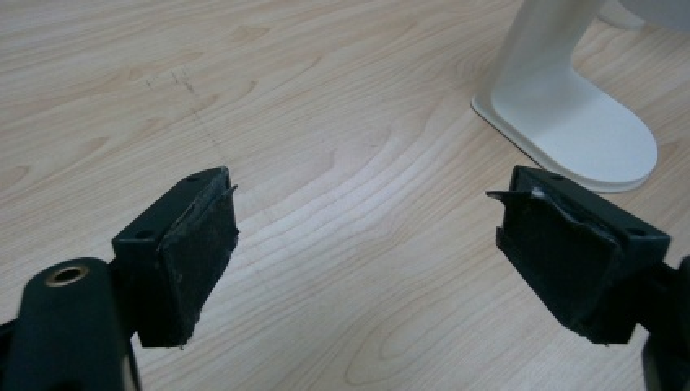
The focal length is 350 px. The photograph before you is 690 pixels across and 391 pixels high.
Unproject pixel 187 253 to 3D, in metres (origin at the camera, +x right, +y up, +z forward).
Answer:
(-0.034, -0.013, 0.077)

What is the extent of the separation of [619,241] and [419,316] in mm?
143

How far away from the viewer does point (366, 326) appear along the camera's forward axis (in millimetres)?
194

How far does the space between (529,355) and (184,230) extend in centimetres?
19.4

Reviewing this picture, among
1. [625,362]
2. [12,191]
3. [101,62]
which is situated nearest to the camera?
[625,362]

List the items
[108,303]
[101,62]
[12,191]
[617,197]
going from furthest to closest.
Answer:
[101,62] → [617,197] → [12,191] → [108,303]

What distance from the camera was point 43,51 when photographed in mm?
297

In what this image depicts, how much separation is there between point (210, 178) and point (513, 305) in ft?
0.61

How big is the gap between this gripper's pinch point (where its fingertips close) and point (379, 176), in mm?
144

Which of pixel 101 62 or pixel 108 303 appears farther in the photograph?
pixel 101 62

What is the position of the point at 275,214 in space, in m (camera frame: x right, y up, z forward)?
(-0.045, -0.012, 0.229)

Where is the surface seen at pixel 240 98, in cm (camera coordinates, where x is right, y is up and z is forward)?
(-8.4, 7.8, 28.3)

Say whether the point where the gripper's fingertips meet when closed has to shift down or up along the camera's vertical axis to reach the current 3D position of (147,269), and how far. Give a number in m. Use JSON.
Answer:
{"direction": "down", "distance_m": 0.019}

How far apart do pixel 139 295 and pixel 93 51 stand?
12.73 inches

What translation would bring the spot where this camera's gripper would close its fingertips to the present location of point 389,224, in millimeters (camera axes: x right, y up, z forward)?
(24, -23, 122)

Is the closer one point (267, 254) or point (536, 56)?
point (267, 254)

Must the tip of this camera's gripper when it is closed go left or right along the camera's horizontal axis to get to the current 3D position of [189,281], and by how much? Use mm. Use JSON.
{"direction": "left", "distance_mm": 39}

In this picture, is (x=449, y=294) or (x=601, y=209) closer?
(x=601, y=209)

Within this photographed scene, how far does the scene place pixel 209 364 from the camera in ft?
0.59

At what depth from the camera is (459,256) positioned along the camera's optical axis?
0.722 ft

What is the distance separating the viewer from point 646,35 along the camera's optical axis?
37.1 centimetres

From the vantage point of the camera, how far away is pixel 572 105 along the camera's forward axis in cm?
28.6

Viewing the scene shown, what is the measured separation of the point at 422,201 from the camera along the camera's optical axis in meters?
0.24

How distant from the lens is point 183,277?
0.246 feet

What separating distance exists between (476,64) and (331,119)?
6.07 inches

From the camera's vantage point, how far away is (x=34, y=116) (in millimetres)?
259

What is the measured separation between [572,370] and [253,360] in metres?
0.17
